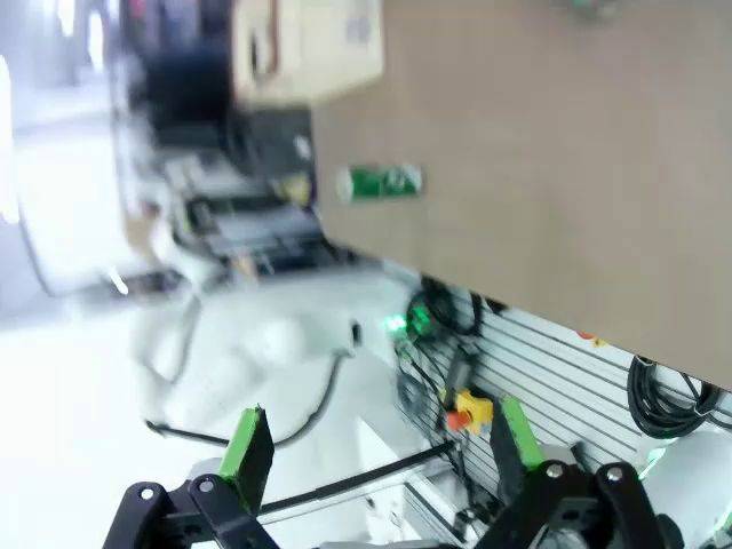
Which has more distance from the camera: the point at 294,349 or the point at 335,466? Tell me briefly.
Answer: Looks like the point at 335,466.
Which one is farther, camera-wise: the point at 278,246 or the point at 384,203? Answer in a sentence.
Answer: The point at 278,246 is more distant.
Next, the distance between the point at 278,246 and the point at 335,466. Answer in a sentence.
Answer: It comes to 138.8 cm.
Is the point at 26,100 or is the point at 318,315 the farther one from the camera? Answer in a sentence.
Answer: I'd go with the point at 26,100.
What's the camera depth reading for the point at 337,328? Tell me briefly.
Answer: Roughly 94.3 cm.
